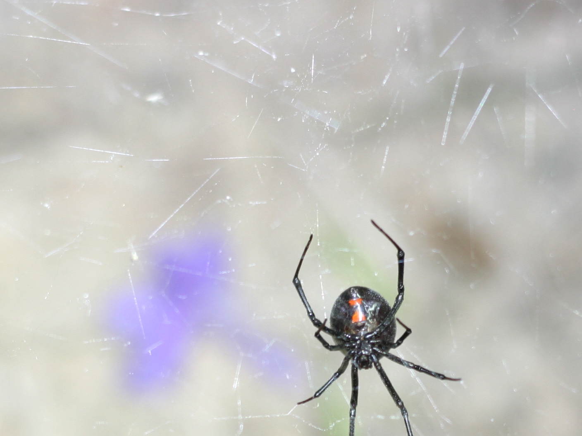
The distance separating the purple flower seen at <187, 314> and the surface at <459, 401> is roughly 1.7 inches.
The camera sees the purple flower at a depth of 5.3 inches.
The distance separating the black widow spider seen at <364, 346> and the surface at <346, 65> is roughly 1.6 inches.
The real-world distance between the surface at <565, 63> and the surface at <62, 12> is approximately 3.0 inches.
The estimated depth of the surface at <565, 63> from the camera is 5.6 inches.
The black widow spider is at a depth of 4.9 inches.
